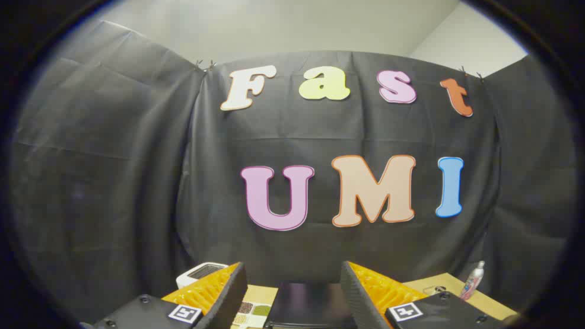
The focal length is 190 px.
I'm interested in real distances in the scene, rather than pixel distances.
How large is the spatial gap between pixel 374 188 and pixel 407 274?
49.5 centimetres

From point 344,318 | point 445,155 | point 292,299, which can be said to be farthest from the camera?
point 445,155

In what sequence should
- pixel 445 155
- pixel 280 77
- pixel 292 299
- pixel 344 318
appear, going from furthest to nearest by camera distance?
pixel 280 77 → pixel 445 155 → pixel 292 299 → pixel 344 318

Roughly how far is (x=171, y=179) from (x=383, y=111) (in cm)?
102.2

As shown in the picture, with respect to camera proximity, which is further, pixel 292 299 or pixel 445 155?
pixel 445 155

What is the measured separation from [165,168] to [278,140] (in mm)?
536

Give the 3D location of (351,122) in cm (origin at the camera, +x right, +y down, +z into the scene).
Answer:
(24.6, -21.0, 78.3)

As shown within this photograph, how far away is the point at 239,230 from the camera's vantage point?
2.503 feet

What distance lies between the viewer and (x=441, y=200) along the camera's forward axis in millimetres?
660

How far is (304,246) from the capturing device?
0.712 m

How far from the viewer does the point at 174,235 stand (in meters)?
0.774

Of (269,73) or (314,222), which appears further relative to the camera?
(269,73)

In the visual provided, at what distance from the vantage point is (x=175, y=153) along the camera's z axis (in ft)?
2.668

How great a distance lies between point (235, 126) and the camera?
867 mm

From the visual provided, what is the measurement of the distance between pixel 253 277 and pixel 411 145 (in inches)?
38.04

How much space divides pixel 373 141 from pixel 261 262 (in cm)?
75.3

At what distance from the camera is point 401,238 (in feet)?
2.170

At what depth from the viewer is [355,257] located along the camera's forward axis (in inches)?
26.54

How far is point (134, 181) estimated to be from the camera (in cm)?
59.3

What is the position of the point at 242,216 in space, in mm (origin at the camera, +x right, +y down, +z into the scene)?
(-211, 247, 772)

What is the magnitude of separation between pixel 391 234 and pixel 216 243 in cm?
77.2

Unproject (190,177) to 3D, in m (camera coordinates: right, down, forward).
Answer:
(-0.490, 0.058, 0.841)

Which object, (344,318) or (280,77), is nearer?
(344,318)
